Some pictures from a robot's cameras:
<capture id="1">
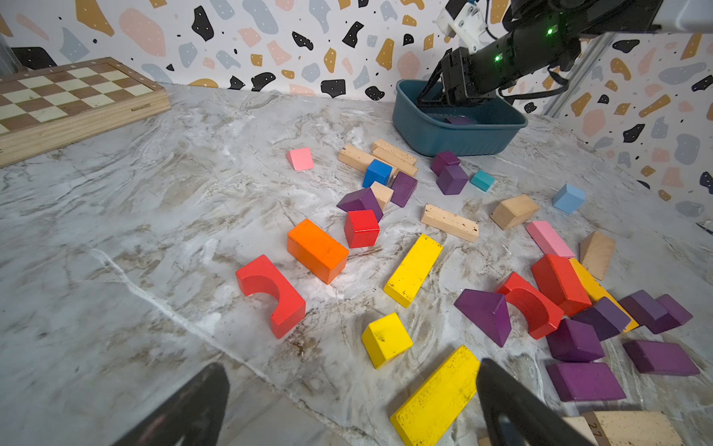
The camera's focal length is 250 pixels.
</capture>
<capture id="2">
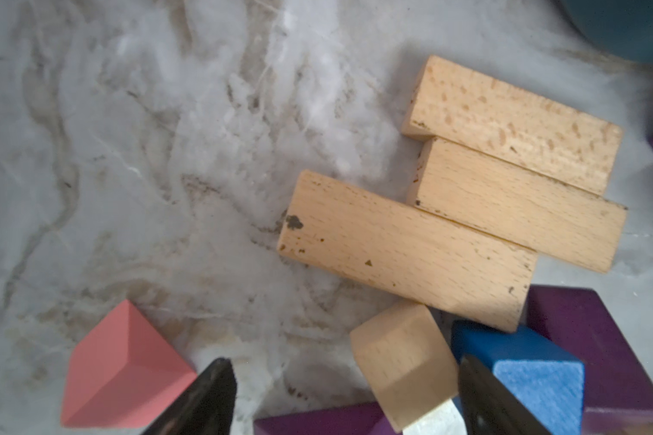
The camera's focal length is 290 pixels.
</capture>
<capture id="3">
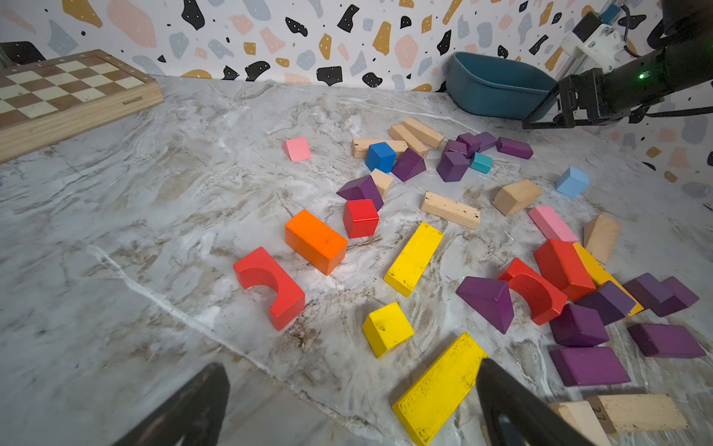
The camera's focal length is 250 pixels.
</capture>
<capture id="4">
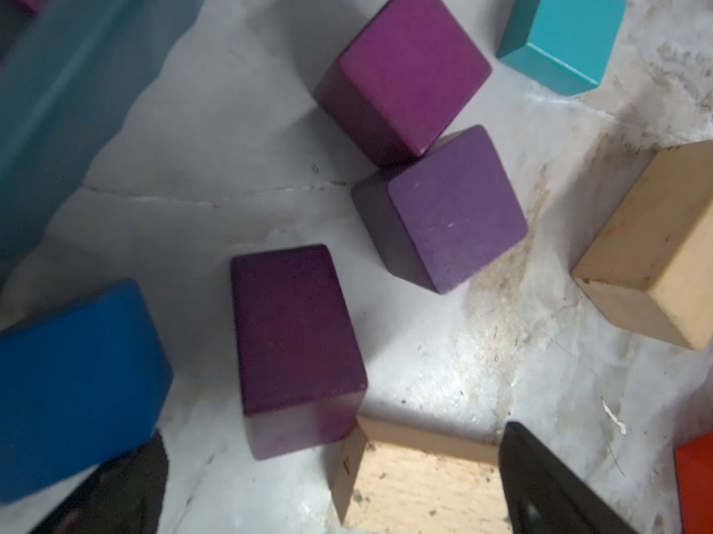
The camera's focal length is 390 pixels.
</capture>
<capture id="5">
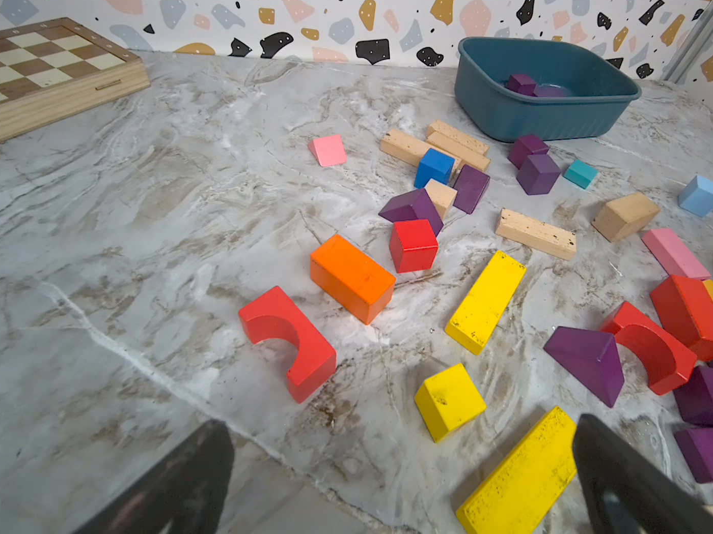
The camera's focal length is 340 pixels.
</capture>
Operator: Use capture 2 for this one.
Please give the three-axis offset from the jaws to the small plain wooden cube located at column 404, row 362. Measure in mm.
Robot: right by 18 millimetres / up by 5 millimetres / back by 2 millimetres
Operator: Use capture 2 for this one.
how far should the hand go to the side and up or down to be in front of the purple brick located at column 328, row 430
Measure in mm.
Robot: left by 7 millimetres / down by 22 millimetres
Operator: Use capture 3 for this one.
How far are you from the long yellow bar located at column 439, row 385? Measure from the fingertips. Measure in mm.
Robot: 127 millimetres
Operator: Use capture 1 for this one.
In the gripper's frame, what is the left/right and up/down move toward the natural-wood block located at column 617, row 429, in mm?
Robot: right by 217 millimetres / down by 139 millimetres
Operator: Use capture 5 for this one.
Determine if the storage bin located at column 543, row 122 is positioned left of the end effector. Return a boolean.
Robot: false
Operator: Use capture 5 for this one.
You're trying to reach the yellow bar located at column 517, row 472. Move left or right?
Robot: right
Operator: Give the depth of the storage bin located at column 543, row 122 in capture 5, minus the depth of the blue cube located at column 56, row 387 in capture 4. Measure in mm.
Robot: 354 millimetres
